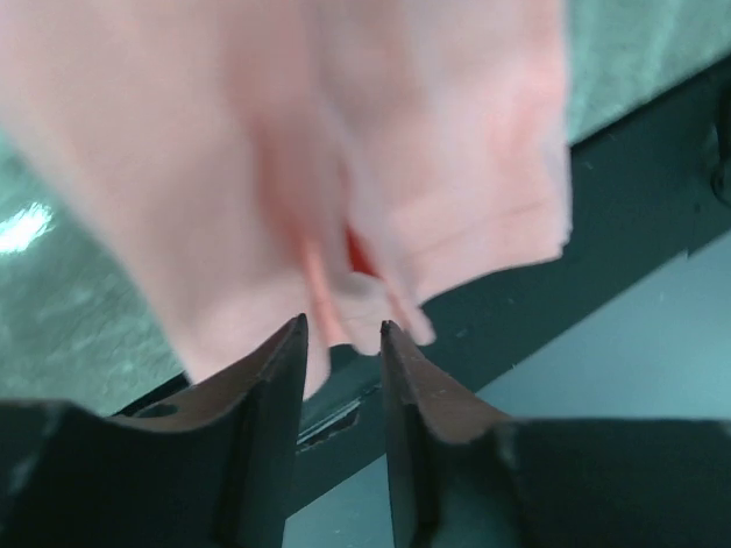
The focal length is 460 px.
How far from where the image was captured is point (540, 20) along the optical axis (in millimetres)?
191

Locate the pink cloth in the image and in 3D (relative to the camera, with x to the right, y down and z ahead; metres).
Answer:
(339, 133), at (-0.010, -0.055, 0.178)

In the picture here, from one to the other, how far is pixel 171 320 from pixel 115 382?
1.45 inches

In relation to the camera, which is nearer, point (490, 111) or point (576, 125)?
point (490, 111)

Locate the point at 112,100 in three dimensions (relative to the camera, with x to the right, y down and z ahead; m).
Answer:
(-0.081, -0.056, 0.144)

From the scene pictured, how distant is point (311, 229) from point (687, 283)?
0.298 metres

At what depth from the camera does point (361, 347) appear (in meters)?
0.215

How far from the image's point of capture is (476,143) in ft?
0.668

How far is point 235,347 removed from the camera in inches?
7.84

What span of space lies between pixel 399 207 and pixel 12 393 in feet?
0.571

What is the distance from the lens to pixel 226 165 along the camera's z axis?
167 mm

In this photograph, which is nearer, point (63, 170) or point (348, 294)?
point (63, 170)

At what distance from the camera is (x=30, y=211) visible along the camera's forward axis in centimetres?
14.9

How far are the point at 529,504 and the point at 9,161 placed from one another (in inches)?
6.78

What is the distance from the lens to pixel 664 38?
22.3cm

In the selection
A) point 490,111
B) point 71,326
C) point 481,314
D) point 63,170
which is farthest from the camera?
point 481,314

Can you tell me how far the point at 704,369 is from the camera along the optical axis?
16.26 inches

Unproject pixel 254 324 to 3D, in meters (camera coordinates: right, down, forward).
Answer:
(-0.048, 0.022, 0.198)
